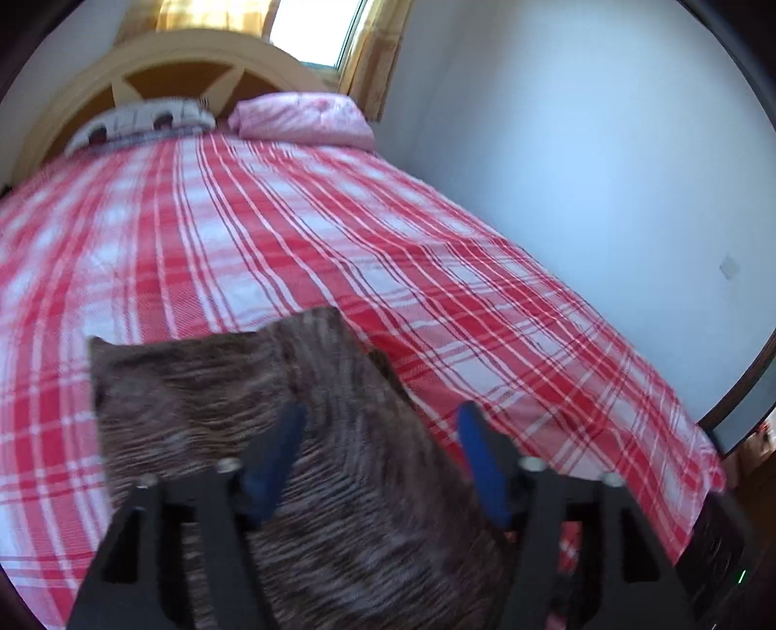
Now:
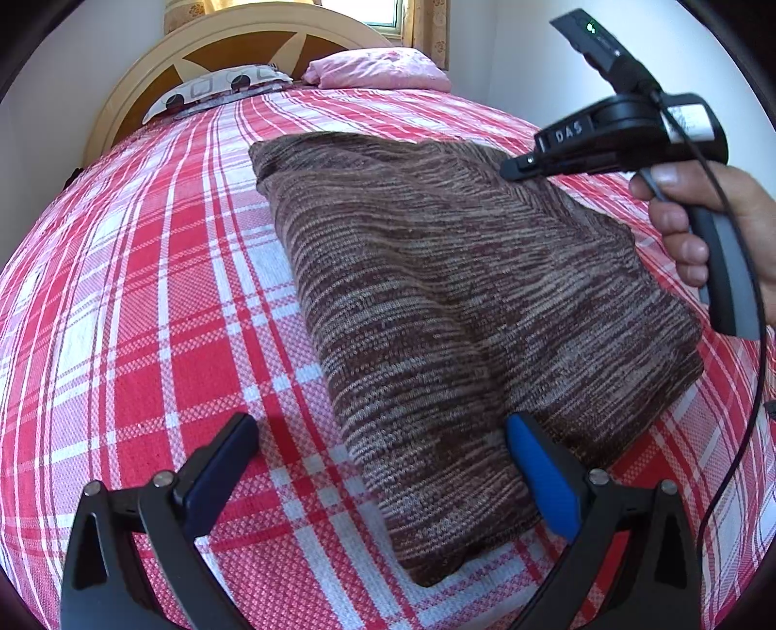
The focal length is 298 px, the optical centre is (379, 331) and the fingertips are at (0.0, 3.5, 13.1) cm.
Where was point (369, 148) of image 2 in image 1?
[190, 367]
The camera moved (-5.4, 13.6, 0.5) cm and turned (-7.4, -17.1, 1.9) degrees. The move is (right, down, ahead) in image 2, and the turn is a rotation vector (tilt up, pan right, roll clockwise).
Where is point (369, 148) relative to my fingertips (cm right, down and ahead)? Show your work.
Match in image 1: (190, 367)
Lens distortion: too large to triangulate
Estimated depth ≈ 19.3 cm
Right of the camera ≈ -0.7 cm
Down from the camera ≈ -13.7 cm
Offset = (right, down, depth) − fingertips = (-0.7, -13.7, 19.3) − (0.0, 3.5, 13.1) = (-0.7, -17.2, 6.2) cm
Would closing now pinch that exact spot? no
